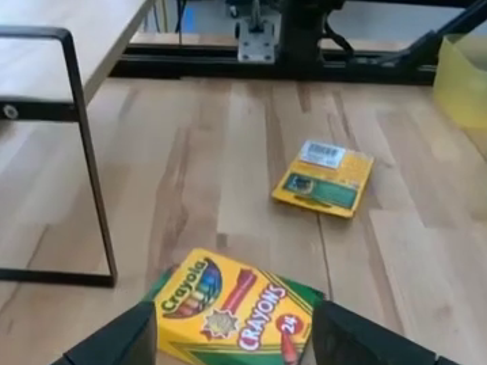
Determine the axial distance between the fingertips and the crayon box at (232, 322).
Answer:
About 13.8 cm
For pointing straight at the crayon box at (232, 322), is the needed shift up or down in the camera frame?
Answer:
Down
